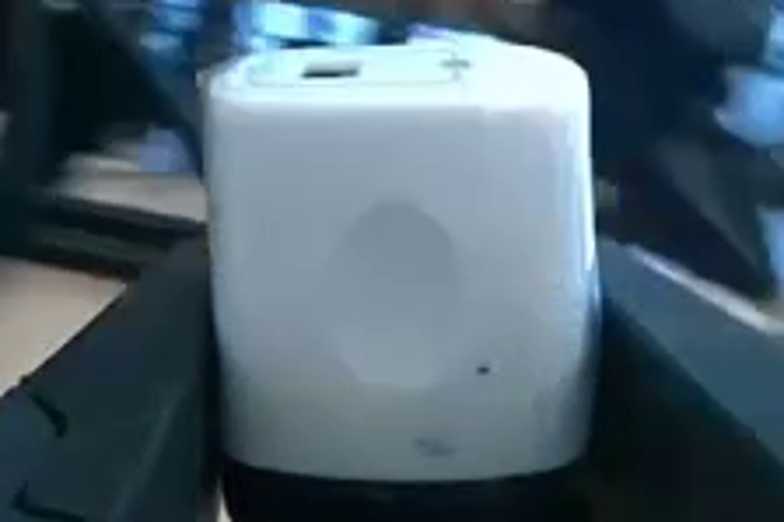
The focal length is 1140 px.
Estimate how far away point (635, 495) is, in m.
0.084
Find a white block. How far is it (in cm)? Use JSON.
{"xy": [400, 310], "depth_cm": 8.6}
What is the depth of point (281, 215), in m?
0.086
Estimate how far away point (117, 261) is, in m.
0.763
